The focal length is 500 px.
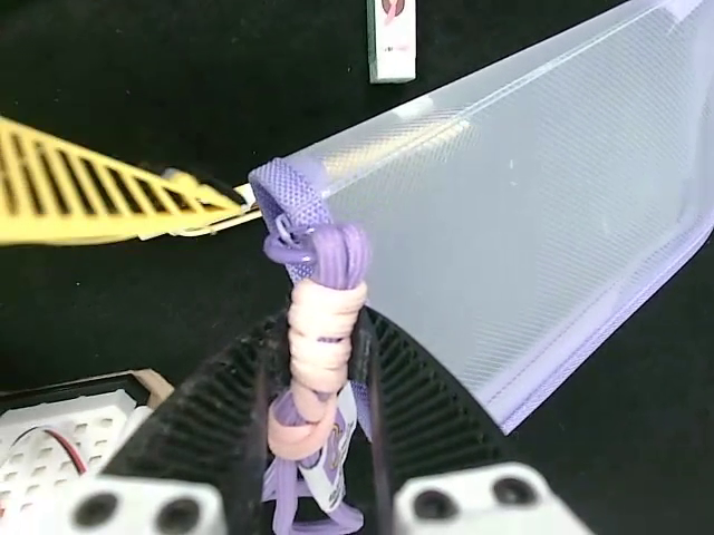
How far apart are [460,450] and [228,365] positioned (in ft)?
0.17

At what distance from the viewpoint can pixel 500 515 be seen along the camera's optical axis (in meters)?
0.07

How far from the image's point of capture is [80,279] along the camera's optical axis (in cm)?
20.4

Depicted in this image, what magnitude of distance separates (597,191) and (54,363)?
248 millimetres

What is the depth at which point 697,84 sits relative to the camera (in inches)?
9.15

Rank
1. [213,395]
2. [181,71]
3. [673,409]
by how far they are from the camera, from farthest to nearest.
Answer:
[673,409] → [181,71] → [213,395]

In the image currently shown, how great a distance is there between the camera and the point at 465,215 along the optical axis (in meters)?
0.21

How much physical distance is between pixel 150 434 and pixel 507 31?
0.667ft

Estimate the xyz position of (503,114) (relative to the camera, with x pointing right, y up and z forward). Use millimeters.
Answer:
(58, 65, 214)

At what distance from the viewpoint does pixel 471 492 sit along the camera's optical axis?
76mm

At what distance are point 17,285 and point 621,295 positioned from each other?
269mm

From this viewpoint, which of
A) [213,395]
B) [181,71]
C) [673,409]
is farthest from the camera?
[673,409]

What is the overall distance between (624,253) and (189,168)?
8.01 inches

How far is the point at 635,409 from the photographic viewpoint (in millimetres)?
264

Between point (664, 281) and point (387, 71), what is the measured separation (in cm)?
17.0

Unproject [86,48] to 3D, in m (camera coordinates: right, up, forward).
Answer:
(-0.104, 0.082, 0.187)

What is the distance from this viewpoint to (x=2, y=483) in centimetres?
19.9

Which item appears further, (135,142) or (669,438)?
(669,438)

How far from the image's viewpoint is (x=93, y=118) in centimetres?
19.3

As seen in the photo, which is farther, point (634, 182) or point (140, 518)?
point (634, 182)

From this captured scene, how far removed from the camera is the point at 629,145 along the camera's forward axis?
23.3 centimetres

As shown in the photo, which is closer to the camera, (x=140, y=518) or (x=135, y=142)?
(x=140, y=518)

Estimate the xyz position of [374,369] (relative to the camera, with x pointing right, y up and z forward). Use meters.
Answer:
(0.002, -0.023, 0.113)
